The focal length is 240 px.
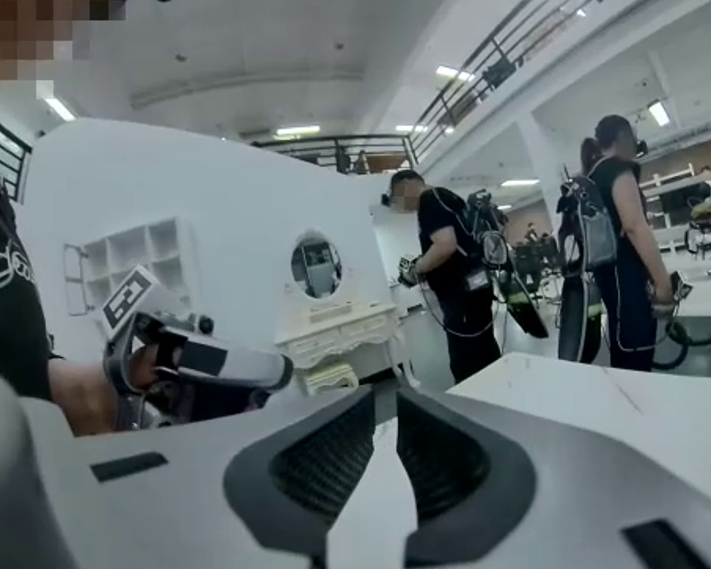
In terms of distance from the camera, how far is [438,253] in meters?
1.014

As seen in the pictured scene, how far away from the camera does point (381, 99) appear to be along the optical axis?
450.3 centimetres

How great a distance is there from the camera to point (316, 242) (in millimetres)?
2130

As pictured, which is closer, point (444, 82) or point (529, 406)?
point (529, 406)

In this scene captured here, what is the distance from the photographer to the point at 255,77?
382.5 centimetres

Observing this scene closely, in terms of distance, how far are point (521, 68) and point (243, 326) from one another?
3692 millimetres

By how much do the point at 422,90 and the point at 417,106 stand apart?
584 millimetres

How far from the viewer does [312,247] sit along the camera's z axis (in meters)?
2.119

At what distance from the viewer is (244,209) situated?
76.69 inches

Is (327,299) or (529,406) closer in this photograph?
(529,406)

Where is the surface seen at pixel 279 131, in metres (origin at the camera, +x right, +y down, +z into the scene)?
(-2.087, -3.981, 5.468)

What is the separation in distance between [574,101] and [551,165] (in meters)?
0.903

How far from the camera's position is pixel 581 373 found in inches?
13.24

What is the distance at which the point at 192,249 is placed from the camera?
177.8 centimetres

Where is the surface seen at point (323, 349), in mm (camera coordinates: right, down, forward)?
(-235, 470, 1693)

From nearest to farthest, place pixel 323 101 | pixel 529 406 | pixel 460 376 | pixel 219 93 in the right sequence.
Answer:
pixel 529 406
pixel 460 376
pixel 219 93
pixel 323 101

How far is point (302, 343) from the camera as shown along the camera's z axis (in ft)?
5.434

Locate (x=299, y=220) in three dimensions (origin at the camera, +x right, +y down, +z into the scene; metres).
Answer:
(-0.510, -0.569, 2.089)

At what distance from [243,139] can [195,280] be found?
5336mm

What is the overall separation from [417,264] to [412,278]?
3.47 inches

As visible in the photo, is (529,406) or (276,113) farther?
(276,113)

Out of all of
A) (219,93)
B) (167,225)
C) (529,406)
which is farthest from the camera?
(219,93)

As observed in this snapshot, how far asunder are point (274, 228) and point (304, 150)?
8.358 feet
